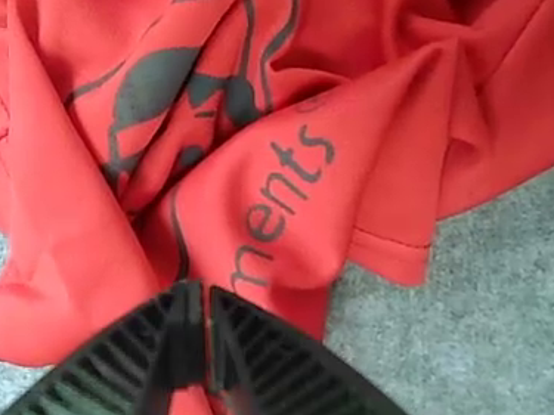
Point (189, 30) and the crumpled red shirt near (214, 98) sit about 2.6 cm from each other.
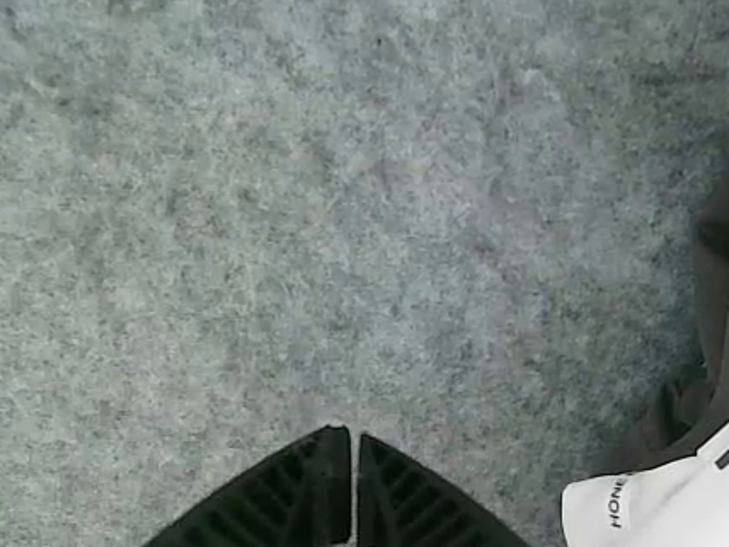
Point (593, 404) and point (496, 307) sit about 4.6 cm from each other.
